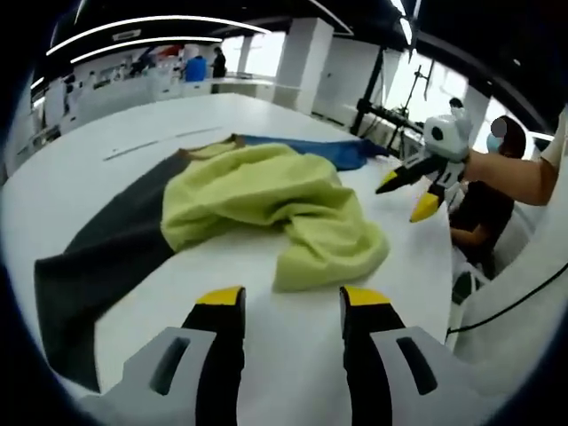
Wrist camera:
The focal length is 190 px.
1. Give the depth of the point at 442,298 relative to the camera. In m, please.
Roughly 0.163 m.
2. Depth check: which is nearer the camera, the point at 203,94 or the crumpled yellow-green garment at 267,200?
The crumpled yellow-green garment at 267,200.
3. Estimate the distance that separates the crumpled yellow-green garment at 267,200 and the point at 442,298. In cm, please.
Roughly 24.9 cm.
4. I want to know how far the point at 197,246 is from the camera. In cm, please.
Roughly 16.2 cm.
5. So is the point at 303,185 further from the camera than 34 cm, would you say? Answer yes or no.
No.
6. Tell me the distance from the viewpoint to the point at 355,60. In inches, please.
Roughly 131.3 in.
